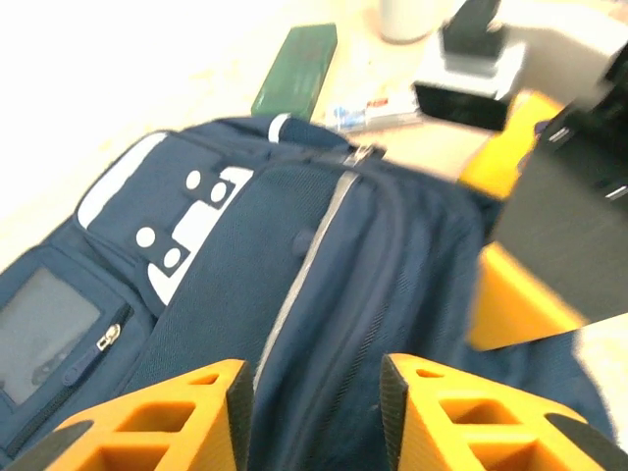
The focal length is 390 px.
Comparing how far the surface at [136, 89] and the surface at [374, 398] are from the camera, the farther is the surface at [136, 89].
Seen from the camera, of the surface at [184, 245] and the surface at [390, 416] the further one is the surface at [184, 245].
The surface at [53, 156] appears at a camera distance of 20 inches.
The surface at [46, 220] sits 18 inches from the camera.
